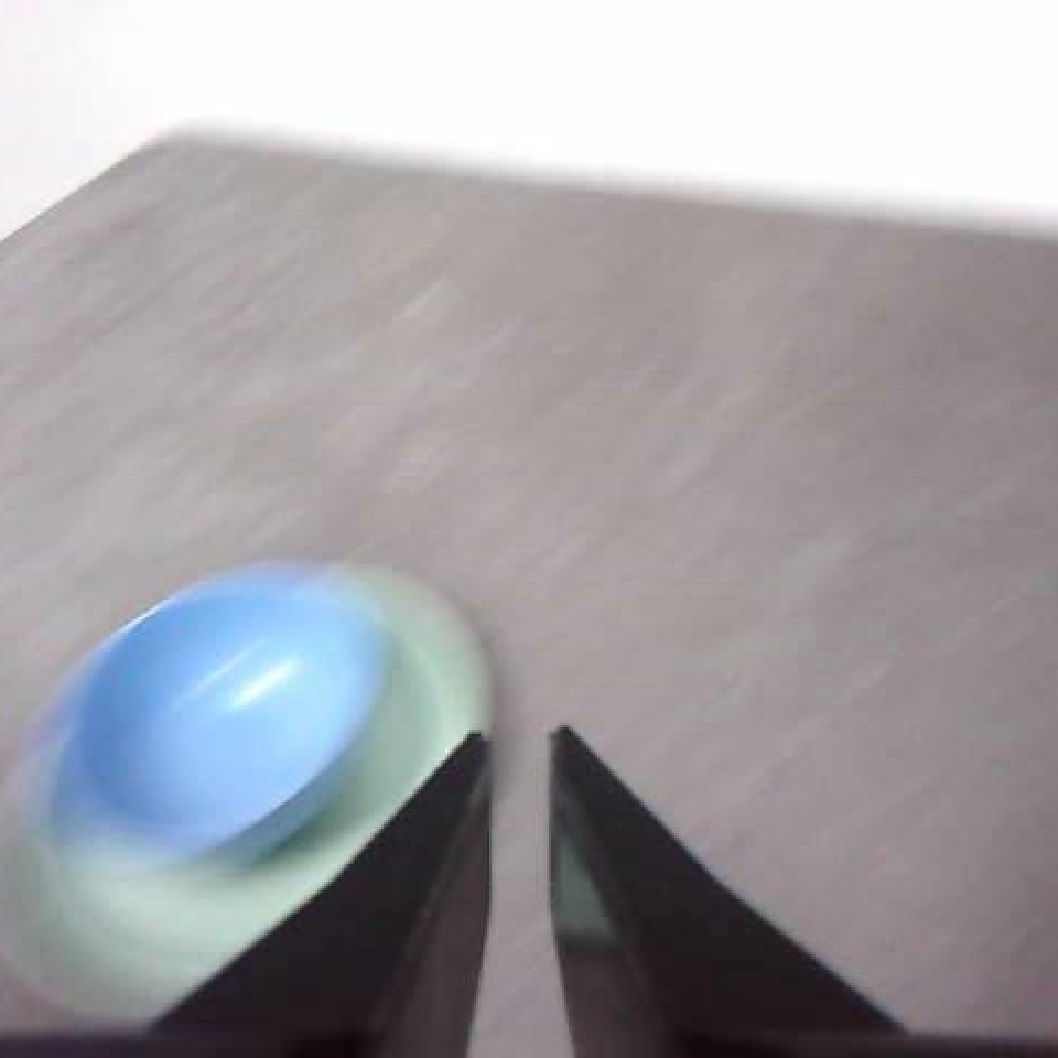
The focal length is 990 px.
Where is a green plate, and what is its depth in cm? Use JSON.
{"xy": [113, 946], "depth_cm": 41.1}
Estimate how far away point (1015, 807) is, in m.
0.41
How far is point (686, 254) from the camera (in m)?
0.73
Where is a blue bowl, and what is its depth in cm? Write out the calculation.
Position in the image: (206, 728)
Opposite edges: (54, 715), (366, 715)
Span in pixels = 366 − 54 = 312 px
Actual span ≈ 13.3 cm
Depth = focal length × actual span ÷ span in pixels = 990 × 13.3 ÷ 312 = 42.2 cm
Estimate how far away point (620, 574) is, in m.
0.52
